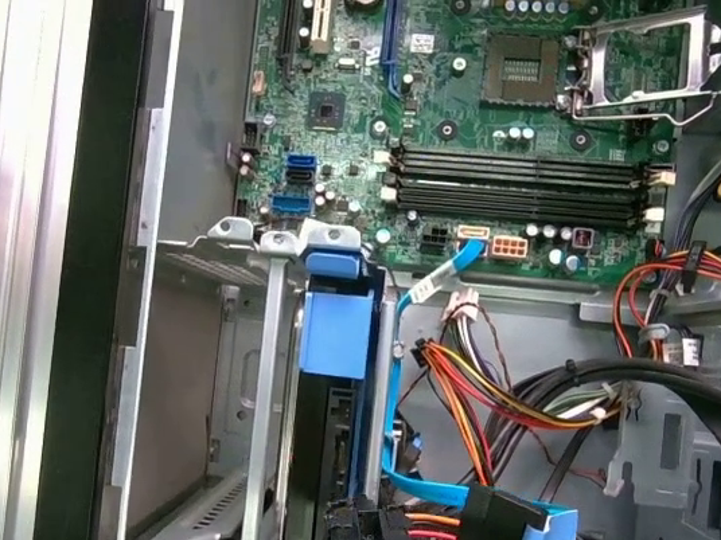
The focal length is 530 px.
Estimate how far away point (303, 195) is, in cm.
32.1
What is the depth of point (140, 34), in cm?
16.6
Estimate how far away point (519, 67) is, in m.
0.310
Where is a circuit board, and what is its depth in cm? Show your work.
Pixel: (479, 97)
Opposite edges: (247, 115), (671, 144)
Size in the image = √((671 - 247)² + (144 - 115)²) = 425 px
Physical size ≈ 24.8 cm
Depth = focal length · physical size / size in the image = 530 · 24.8 / 425 = 30.9 cm
